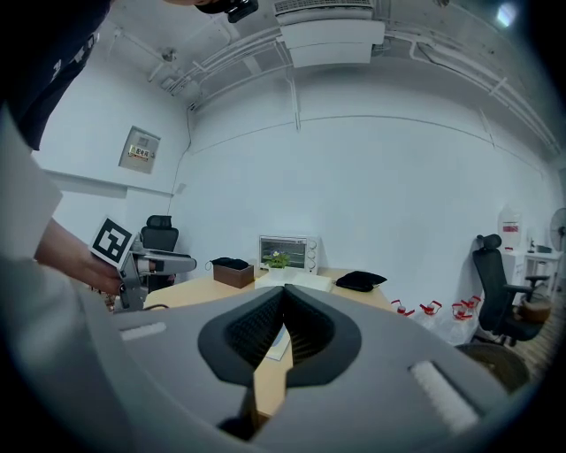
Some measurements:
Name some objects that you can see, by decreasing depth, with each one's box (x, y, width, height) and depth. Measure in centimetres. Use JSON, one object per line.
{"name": "white toaster oven", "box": [258, 235, 62, 39], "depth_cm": 82.7}
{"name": "brown box", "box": [213, 265, 41, 23], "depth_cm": 62.7}
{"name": "green potted plant", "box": [263, 250, 27, 30], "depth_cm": 59.8}

